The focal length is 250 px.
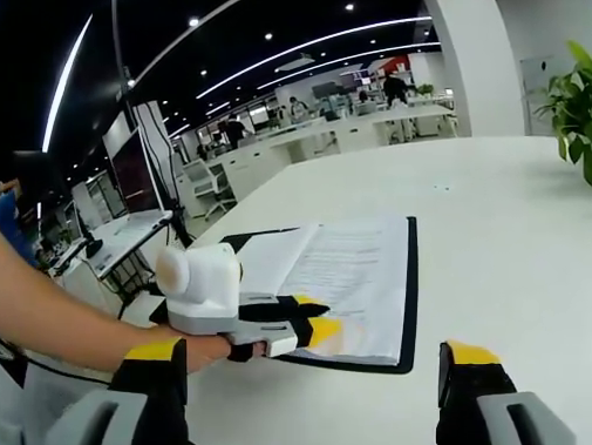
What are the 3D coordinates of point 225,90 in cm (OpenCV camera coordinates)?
(-176.2, -326.5, 535.0)

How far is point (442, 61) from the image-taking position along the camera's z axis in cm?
477.4

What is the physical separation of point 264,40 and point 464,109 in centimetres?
387.5

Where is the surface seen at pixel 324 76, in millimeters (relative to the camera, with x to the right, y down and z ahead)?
(671, -3753, 5553)

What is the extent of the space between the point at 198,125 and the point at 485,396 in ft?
21.196

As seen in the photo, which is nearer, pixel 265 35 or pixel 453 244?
pixel 453 244

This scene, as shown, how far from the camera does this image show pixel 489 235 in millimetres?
315

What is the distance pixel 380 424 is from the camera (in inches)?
6.11

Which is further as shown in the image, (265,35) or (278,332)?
(265,35)

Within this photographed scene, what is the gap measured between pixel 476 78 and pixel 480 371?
9.509 ft

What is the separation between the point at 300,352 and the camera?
25.5 centimetres

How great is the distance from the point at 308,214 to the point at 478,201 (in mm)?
403

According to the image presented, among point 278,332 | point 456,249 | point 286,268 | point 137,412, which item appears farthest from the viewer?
point 286,268

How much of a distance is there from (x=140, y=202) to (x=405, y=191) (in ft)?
2.441

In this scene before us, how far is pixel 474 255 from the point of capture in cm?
29.4

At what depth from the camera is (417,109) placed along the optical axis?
2399 millimetres

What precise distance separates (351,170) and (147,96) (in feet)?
16.447

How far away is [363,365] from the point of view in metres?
0.219

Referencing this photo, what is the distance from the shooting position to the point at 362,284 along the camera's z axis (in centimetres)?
31.9

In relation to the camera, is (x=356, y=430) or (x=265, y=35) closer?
(x=356, y=430)

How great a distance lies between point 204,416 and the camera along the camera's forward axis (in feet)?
0.680

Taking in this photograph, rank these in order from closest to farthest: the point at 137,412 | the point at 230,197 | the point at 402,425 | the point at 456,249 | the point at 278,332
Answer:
the point at 137,412 → the point at 402,425 → the point at 278,332 → the point at 456,249 → the point at 230,197

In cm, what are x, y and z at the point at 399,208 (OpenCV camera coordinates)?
(21.9, -3.2, 49.4)
